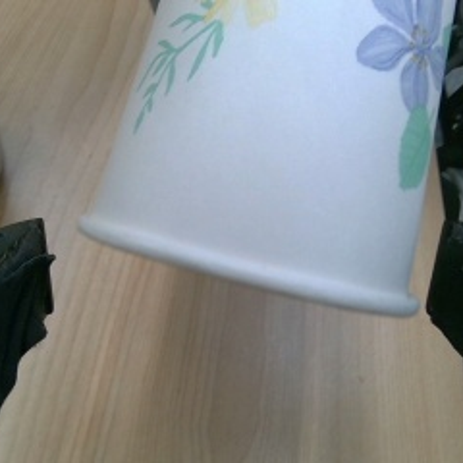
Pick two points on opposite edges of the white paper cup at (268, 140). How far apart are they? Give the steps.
Physical size ≈ 5.2 cm
Endpoints: (124, 123), (427, 159)
Size in pixels = √((427 - 124)² + (159 - 123)²) = 305 px
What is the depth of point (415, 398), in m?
0.208
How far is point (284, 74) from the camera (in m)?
0.062
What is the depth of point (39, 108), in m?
0.227
